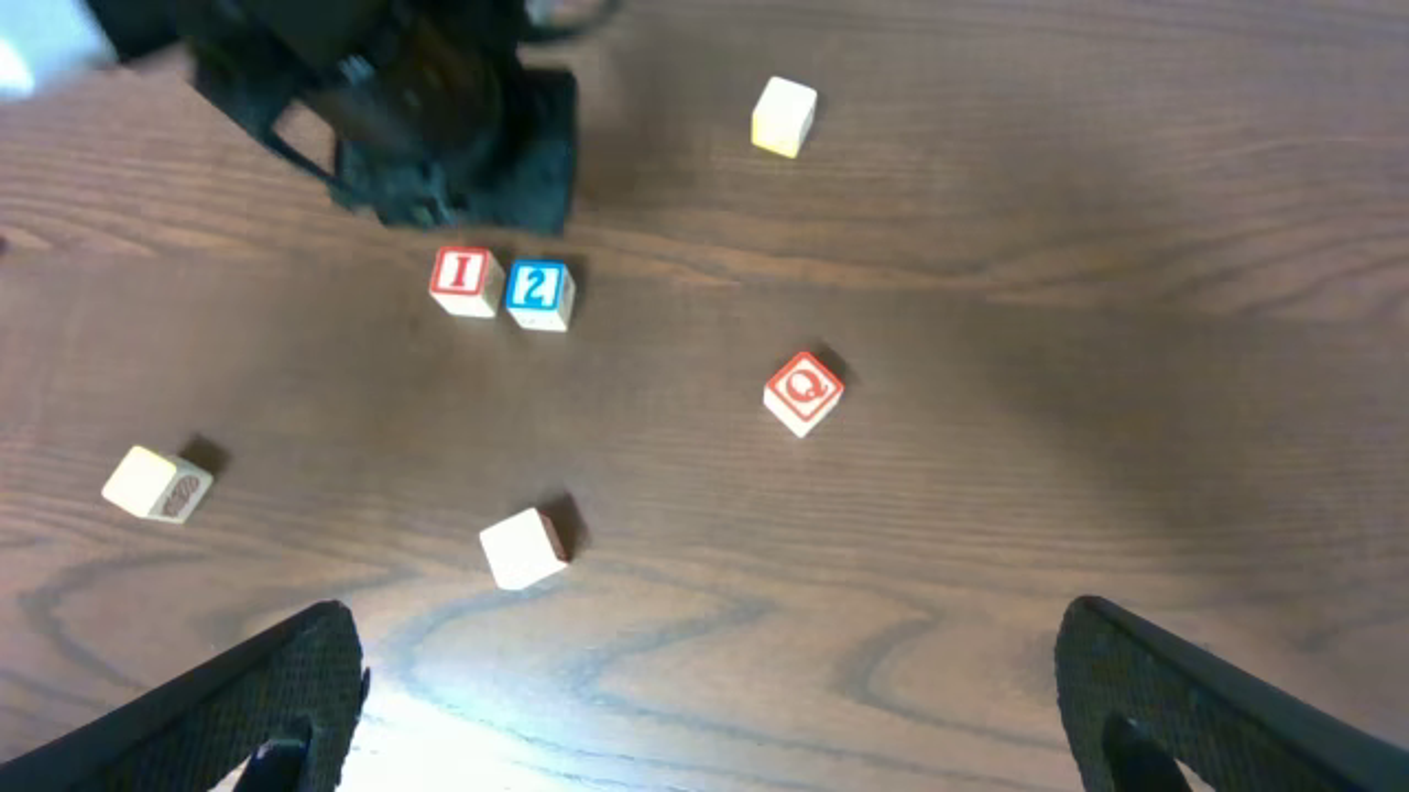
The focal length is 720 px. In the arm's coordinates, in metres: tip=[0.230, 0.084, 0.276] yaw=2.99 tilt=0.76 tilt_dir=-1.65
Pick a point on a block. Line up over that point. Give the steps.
Block: pixel (804, 388)
Going straight down, the gripper lands at: (736, 640)
Gap right in the image ≈ 0.037 m
Gap up in the image ≈ 0.125 m
Image right, in the arm's axes = (cos(yaw), sin(yaw)) = (cos(2.99), sin(2.99)) = (-0.989, 0.151)
Image up, in the arm's axes = (-sin(yaw), cos(yaw)) = (-0.151, -0.989)
Move = gap right · image right + gap up · image up = 0.037 · (-0.989, 0.151) + 0.125 · (-0.151, -0.989) = (-0.055, -0.118) m
New position = tip + move = (0.230, 0.084) + (-0.055, -0.118) = (0.175, -0.034) m
Distance to move = √((-0.055)² + (-0.118)²) = 0.130 m
Already lined up (within 0.02 m)? 0.130 ≥ 0.02, so no
